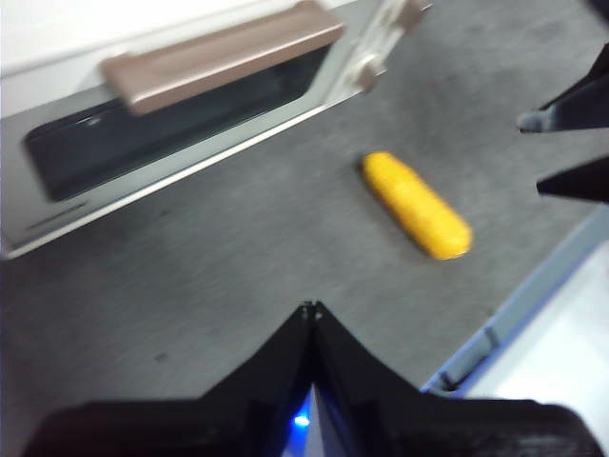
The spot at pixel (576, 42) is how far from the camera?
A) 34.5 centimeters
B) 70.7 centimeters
B)
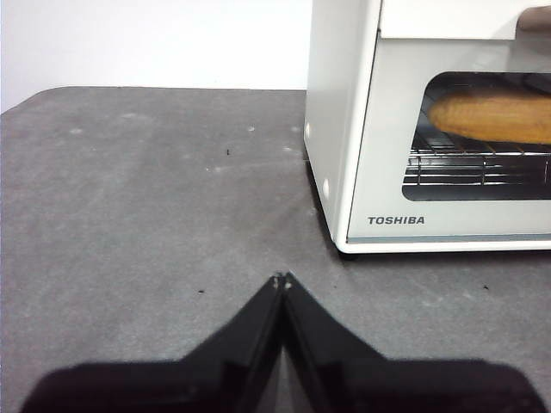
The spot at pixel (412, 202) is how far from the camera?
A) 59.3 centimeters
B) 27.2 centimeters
B)
